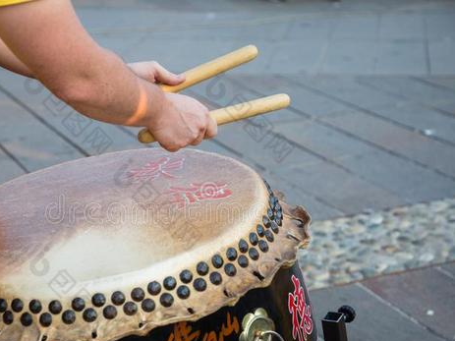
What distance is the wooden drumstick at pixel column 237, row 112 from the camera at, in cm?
272.7 cm.
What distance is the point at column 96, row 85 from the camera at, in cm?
236.6 cm.
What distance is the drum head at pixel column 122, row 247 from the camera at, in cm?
258.1 cm.
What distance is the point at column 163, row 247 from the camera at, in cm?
256.4 cm.
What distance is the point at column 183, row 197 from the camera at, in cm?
274.6 cm.
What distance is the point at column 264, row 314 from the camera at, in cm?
259.8 cm.
